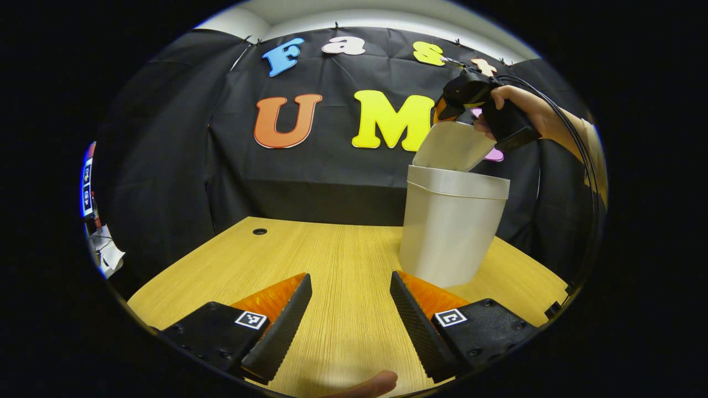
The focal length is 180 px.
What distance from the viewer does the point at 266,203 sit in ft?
2.144

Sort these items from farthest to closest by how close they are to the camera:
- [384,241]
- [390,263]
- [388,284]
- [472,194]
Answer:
[384,241] → [390,263] → [388,284] → [472,194]

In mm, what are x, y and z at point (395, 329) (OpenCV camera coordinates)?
(70, 224, 208)

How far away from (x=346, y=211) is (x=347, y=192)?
0.266 feet

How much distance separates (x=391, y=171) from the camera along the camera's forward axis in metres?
0.634

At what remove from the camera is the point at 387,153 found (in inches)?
24.49

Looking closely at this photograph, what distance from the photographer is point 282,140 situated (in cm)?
60.1

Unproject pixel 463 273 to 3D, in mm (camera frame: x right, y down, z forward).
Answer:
(231, 160, 289)

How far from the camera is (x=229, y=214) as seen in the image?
0.659m

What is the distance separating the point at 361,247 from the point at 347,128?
1.565 feet

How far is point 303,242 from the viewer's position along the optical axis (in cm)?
49.9

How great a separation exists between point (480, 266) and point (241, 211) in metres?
0.899

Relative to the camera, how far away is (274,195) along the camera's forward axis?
0.646 metres

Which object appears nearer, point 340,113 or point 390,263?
point 390,263

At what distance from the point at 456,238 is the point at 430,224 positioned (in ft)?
0.203

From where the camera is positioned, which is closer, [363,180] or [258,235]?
[258,235]

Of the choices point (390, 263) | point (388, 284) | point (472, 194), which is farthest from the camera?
point (390, 263)

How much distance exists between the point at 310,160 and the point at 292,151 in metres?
0.081

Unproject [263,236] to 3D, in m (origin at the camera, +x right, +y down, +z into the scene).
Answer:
(-0.280, 0.113, 0.502)

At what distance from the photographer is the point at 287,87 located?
0.547 metres

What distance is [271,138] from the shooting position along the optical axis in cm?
59.4

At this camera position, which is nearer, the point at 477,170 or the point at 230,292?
the point at 230,292

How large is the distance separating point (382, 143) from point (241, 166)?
0.566 metres
